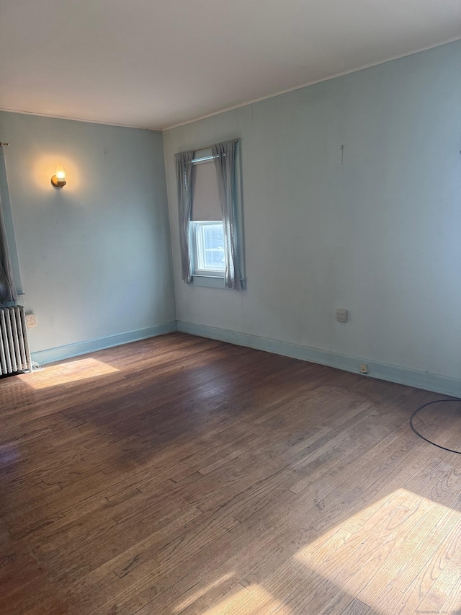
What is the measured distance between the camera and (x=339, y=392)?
3.48 metres

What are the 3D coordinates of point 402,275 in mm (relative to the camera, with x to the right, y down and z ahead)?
(1406, -265, 3480)

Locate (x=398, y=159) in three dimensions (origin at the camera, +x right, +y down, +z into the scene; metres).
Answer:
(1.33, -1.17, 3.38)

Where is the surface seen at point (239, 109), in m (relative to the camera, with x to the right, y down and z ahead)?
(0.09, -2.07, 4.46)

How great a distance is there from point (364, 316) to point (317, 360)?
706 millimetres

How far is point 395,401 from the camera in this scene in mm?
3260

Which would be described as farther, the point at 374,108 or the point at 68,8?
the point at 374,108

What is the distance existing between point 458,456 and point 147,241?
163 inches

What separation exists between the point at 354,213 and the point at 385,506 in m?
2.43

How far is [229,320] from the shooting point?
16.7ft

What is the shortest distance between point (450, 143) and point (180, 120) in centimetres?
302

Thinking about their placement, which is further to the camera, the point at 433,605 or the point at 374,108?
the point at 374,108

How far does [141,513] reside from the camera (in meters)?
2.14

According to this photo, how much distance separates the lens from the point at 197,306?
5.48 m

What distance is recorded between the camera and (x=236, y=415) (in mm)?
3178

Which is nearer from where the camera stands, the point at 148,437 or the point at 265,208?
the point at 148,437

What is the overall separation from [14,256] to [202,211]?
2100 mm

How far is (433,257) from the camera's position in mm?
3285

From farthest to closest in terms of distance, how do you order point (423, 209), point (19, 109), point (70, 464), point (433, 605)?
point (19, 109) > point (423, 209) > point (70, 464) > point (433, 605)

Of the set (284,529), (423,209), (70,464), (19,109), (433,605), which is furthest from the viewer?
(19,109)

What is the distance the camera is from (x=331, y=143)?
3.78 m

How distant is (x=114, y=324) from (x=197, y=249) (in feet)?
4.59

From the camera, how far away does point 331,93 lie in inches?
146
